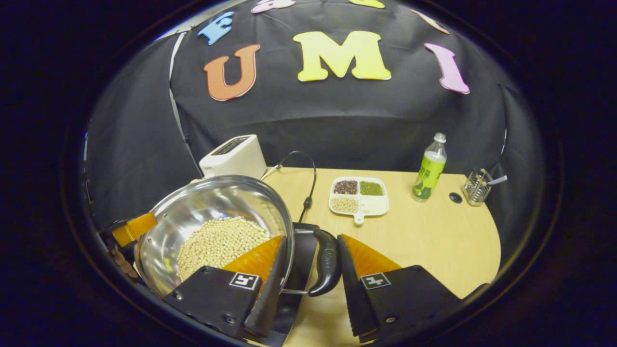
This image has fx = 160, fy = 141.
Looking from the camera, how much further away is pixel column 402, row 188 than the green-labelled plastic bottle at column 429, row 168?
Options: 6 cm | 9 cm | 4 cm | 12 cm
12 cm
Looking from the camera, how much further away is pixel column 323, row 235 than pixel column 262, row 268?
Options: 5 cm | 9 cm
5 cm
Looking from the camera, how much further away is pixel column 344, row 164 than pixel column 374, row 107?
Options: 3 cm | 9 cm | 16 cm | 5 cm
16 cm
